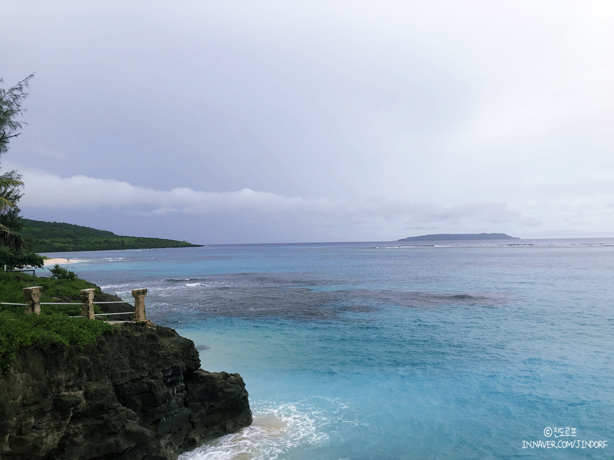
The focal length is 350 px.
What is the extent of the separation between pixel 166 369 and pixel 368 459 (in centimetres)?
757

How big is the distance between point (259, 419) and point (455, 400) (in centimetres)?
871

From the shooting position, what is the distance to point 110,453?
9922mm

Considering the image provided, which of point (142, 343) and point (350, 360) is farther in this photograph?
point (350, 360)

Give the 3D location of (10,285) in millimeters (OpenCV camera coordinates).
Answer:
(-15028, 2801, 17562)

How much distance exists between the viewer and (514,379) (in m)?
17.5

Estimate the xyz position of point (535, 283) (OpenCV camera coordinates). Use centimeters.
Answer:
(3232, 754, 4906)

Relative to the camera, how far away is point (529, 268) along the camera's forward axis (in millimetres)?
69875

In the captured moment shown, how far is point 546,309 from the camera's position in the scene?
32.8 metres

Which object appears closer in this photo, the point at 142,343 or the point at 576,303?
the point at 142,343

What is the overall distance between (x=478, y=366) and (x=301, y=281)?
3850cm

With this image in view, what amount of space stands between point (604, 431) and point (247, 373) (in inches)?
614

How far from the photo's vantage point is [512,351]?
21.5 metres

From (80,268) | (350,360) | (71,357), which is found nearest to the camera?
(71,357)

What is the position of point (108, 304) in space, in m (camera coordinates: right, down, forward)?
(-12.38, 4.63, 21.56)

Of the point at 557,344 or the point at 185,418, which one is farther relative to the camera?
the point at 557,344

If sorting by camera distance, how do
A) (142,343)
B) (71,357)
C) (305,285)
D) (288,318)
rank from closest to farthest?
(71,357)
(142,343)
(288,318)
(305,285)

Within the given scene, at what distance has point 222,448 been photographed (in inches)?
482

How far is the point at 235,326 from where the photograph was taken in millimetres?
27953

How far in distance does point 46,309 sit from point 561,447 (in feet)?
63.9

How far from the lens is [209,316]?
3130 cm

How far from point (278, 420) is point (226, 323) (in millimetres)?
15854

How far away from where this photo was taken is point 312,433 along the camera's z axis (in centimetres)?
1316
